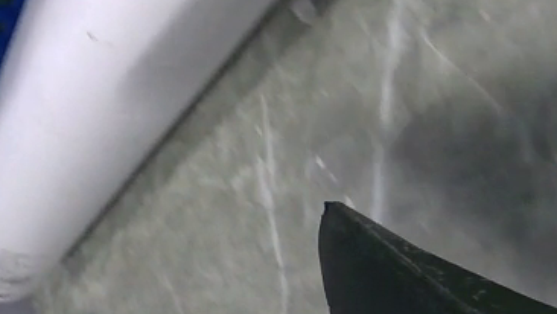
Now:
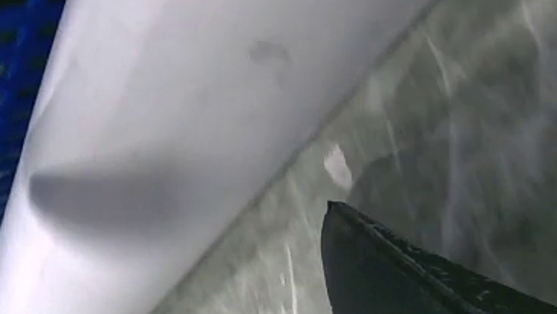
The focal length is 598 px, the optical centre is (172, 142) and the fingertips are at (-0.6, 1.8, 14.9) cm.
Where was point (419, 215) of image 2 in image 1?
[370, 27]
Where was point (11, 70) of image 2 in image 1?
out of view
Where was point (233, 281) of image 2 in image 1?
[215, 148]
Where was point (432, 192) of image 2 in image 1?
[381, 4]
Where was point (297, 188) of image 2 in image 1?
[270, 39]
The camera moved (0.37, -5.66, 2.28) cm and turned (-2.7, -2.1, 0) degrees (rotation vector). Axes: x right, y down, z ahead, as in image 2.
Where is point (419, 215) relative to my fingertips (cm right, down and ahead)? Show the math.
In image 1: (370, 27)
Lens distortion: small
Corrected for the turn = (370, 27) rotated by (2.7, 2.1, 0) degrees = (397, -4)
Disparity in y = -4 - 215 = -219 px
Pixels from centre = -4 - 142 = -146 px
Depth = (focal length * move down - pixels from centre * move ahead) / disparity = (598 * (-5.66) - (-146) * 2.28) / (-219) = (-3384.68 - (-332.88)) / (-219) = -3051.8 / (-219) = 13.9 cm
Right of the camera = (x - centre x) * depth / focal length = (419 - 172) * 13.9 / 598 = 5.7 cm
Down from the camera = (y - centre y) * depth / focal length = (215 - 142) * 13.9 / 598 = 1.7 cm
From the fingertips = (right, down, depth) - fingertips = (5.7, 1.7, 13.9) - (-0.6, 1.8, 14.9) = (6.3, -0.1, -1.0) cm
Would closing now pinch that exact spot? no
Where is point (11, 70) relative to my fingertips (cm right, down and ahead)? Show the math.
In image 1: out of view, so can't triangulate
Depth by eye: about 17.6 cm
Right of the camera = (x - centre x) * depth / focal length = (11 - 172) * 17.6 / 598 = -4.7 cm
Down from the camera = (y - centre y) * depth / focal length = (70 - 142) * 17.6 / 598 = -2.1 cm
From the fingertips = (right, down, depth) - fingertips = (-4.7, -2.1, 17.6) - (-0.6, 1.8, 14.9) = (-4.1, -3.9, 2.7) cm
Would closing now pinch that exact spot? no
